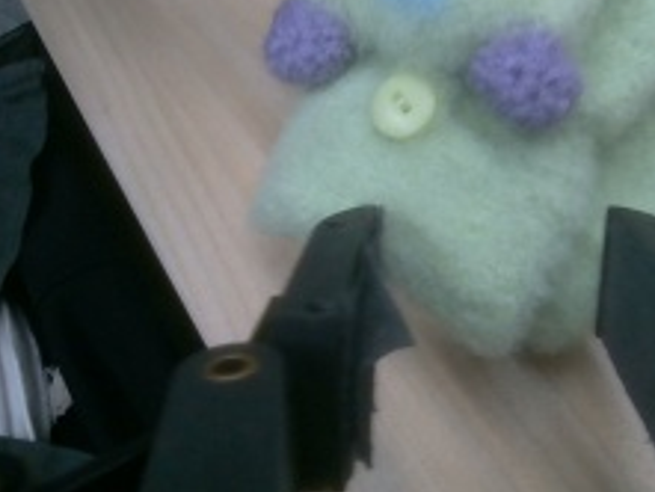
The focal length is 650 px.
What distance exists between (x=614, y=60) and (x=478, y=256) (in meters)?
0.040

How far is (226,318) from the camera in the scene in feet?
0.467

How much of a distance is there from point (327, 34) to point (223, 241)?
5.6 cm

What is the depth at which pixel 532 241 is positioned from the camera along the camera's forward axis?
10.2cm

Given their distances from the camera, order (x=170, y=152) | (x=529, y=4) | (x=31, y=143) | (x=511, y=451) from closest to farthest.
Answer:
(x=529, y=4)
(x=511, y=451)
(x=170, y=152)
(x=31, y=143)

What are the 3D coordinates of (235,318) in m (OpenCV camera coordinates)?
(-0.019, 0.015, 0.142)

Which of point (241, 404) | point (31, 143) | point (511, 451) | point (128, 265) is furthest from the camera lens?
point (31, 143)

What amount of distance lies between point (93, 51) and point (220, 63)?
36mm

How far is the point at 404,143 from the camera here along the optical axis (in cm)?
10.8

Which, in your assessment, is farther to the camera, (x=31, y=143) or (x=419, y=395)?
(x=31, y=143)

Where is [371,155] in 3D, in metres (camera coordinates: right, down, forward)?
(0.007, -0.014, 0.102)

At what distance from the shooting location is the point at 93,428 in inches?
9.37

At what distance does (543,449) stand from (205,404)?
0.077 m

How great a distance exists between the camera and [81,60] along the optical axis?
17.4 cm

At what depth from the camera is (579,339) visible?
118 millimetres

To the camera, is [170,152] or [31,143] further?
[31,143]

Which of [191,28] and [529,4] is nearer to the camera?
[529,4]

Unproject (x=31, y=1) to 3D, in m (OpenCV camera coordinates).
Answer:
(-0.079, -0.067, 0.185)

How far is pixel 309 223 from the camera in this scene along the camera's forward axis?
10.0 cm

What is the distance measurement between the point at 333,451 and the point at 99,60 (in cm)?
13.5

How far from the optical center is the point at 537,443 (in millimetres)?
117

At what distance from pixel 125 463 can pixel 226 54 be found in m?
0.118

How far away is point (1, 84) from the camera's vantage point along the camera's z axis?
0.938 feet
